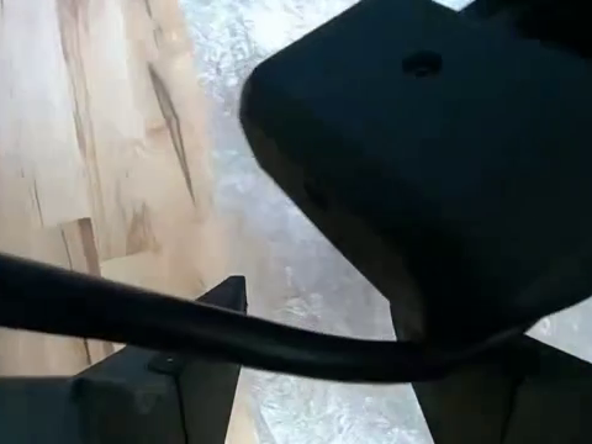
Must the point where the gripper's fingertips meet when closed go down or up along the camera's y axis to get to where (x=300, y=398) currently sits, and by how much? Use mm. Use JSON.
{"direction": "down", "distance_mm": 87}

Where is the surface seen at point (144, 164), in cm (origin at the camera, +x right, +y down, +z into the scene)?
(-10.1, -3.8, 26.4)

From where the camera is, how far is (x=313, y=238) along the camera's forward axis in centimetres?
25.2

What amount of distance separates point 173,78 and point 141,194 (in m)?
0.082

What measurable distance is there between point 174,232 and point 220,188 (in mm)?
41

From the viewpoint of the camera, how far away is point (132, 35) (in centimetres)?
27.6

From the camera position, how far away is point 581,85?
0.193ft

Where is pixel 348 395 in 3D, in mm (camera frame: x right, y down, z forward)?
(31, 104, 239)

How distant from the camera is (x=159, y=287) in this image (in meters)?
0.253

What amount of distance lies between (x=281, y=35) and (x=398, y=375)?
255 mm

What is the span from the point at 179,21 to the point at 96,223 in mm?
150

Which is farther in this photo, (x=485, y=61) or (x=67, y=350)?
(x=67, y=350)

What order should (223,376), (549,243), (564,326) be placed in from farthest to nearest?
1. (564,326)
2. (223,376)
3. (549,243)

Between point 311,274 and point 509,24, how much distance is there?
0.194m

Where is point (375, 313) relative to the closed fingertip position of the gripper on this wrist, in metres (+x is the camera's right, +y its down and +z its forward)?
(0.041, 0.036, 0.135)

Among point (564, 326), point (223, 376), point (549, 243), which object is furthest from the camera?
point (564, 326)

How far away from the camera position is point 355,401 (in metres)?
0.239

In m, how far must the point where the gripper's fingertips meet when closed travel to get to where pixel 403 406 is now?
0.166

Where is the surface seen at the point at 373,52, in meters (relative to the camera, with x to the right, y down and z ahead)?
(0.013, -0.029, 0.068)

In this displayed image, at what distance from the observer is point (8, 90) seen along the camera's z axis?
276 mm

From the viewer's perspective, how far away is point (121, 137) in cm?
26.7

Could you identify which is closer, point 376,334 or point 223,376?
point 223,376

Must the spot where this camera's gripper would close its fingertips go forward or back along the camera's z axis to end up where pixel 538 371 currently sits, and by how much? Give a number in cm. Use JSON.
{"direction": "back", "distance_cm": 5.0}

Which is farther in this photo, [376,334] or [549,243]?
[376,334]

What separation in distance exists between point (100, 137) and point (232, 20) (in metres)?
0.121

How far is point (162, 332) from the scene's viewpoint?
0.049 m

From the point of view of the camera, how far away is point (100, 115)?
0.270m
